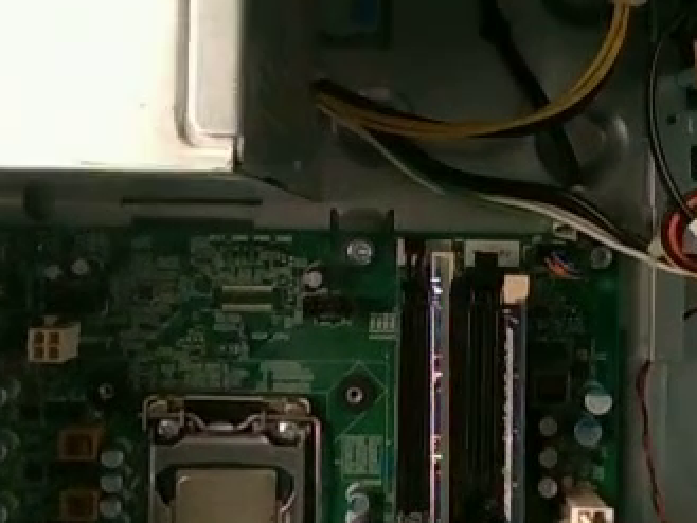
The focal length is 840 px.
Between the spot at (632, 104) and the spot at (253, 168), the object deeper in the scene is the spot at (632, 104).
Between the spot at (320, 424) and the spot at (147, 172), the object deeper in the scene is the spot at (320, 424).
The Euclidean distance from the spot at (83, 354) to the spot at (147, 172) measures 157 mm.
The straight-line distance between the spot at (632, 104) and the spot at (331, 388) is 129 mm.
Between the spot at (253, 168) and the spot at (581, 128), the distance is 164 mm.
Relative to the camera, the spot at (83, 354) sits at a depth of 258 mm.
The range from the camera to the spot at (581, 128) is 261 mm.
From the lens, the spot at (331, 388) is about 256 mm away.
